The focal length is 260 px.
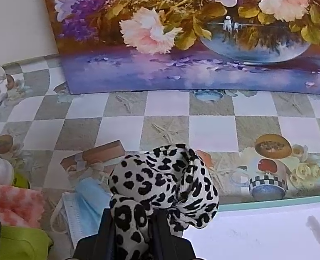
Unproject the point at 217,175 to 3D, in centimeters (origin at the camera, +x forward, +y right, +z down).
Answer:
(31.0, 7.3, 5.6)

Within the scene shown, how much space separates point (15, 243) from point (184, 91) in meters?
0.321

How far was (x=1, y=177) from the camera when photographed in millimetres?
256

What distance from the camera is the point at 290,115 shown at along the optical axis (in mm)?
351

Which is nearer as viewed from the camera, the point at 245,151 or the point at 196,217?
the point at 196,217

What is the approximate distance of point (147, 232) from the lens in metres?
0.098

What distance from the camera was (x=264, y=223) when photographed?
0.858 ft

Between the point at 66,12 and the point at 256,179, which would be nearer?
the point at 256,179

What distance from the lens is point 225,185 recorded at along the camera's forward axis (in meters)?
0.300

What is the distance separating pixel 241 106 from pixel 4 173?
0.338 metres

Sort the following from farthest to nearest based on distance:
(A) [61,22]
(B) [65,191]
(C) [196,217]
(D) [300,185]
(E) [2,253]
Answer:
(A) [61,22], (B) [65,191], (D) [300,185], (E) [2,253], (C) [196,217]

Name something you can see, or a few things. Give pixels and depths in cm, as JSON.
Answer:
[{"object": "spotted scarf", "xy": [160, 185], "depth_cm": 11.4}]

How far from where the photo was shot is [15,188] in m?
0.239

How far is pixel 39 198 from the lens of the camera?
0.251 m

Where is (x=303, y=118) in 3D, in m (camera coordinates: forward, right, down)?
(0.344, 0.218, -0.021)

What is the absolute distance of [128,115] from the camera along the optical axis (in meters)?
0.387

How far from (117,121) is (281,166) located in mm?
242

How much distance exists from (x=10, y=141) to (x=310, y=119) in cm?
49.0
